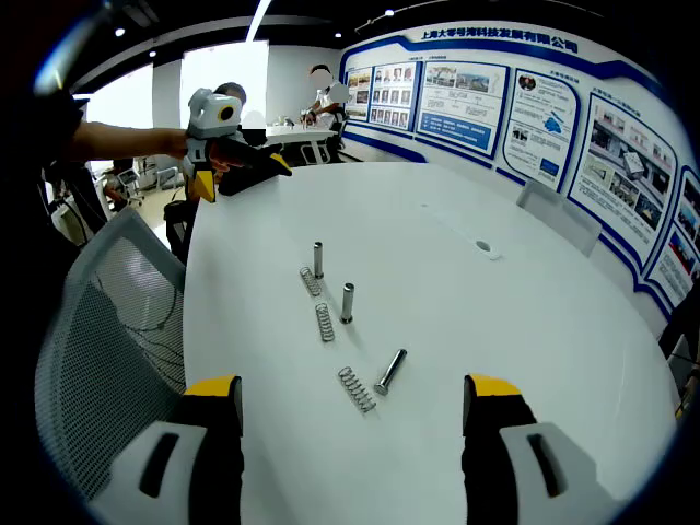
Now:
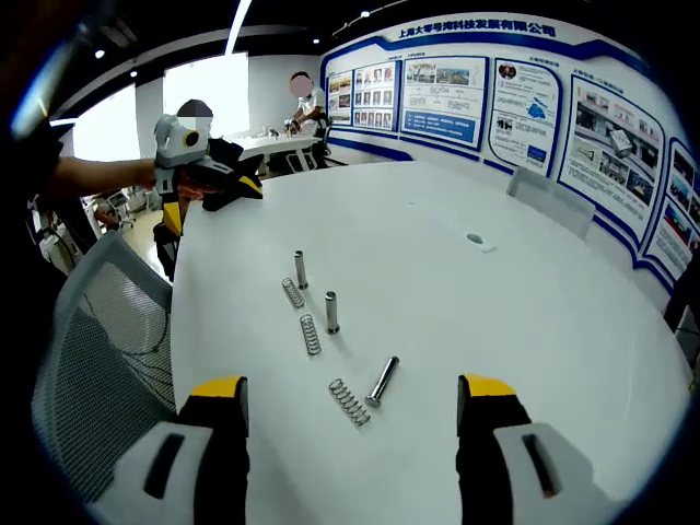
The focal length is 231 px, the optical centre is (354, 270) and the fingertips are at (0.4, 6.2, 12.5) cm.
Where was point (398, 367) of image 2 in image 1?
[406, 360]
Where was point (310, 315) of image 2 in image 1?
[325, 304]
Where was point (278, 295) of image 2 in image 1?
[295, 282]
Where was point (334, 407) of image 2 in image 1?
[342, 393]
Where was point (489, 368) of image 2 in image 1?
[491, 368]
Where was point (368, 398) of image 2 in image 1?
[376, 385]
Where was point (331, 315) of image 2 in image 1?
[347, 306]
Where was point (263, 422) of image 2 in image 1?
[273, 405]
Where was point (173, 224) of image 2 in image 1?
[206, 191]
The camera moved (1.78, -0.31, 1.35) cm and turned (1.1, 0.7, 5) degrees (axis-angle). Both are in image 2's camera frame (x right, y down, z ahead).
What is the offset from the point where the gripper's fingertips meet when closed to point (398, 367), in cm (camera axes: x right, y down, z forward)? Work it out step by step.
In image 1: (406, 360)
Lens distortion: too large to triangulate
Depth by eye ≈ 23.2 cm
Right of the camera ≈ 4.9 cm
Down from the camera ≈ 10.6 cm
From the fingertips = (right, down, depth) - fingertips = (4.9, 10.6, 23.2) - (0.4, 6.2, 12.5) = (4.5, 4.4, 10.7) cm
Between the fingers? no
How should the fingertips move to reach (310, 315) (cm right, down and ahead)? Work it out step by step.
In image 1: (325, 304)
Lens distortion: too large to triangulate
Depth by eye ≈ 28.1 cm
Right of the camera ≈ -5.5 cm
Down from the camera ≈ 5.6 cm
From the fingertips = (right, down, depth) - fingertips = (-5.5, 5.6, 28.1) - (0.4, 6.2, 12.5) = (-5.9, -0.6, 15.6) cm
Between the fingers? no
